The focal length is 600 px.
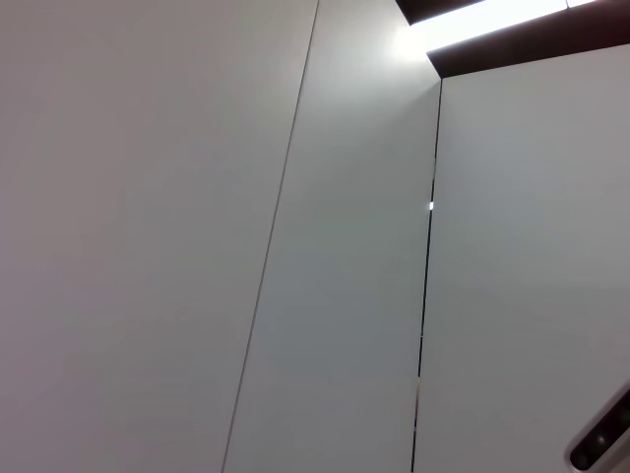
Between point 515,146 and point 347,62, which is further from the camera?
point 515,146

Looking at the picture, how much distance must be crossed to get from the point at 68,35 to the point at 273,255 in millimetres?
284

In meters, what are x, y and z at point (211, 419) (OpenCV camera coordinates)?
(-0.084, 0.156, 0.522)

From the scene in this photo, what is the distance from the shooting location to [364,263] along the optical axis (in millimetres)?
790

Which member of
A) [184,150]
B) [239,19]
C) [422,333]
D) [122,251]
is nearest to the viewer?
[122,251]

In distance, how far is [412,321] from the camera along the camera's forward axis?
35.61 inches

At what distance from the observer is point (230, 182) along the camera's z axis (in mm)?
572

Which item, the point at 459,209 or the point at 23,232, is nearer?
the point at 23,232

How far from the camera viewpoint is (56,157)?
0.413 metres

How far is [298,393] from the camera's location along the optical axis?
637mm

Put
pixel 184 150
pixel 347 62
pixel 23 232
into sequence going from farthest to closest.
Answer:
pixel 347 62 → pixel 184 150 → pixel 23 232

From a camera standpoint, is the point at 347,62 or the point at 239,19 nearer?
the point at 239,19

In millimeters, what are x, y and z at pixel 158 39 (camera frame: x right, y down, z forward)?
(-125, -167, 508)

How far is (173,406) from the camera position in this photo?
0.486 metres

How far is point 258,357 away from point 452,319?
16.43 inches

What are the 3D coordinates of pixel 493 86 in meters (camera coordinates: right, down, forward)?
(0.320, -0.264, 1.044)

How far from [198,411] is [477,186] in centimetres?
63.8

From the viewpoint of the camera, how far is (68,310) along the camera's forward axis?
1.346 feet

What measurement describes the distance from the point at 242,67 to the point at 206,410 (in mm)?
332

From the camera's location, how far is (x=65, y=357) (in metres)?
0.405

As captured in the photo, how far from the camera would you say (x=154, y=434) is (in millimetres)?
466

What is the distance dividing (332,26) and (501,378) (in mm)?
528

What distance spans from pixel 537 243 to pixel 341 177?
331 mm
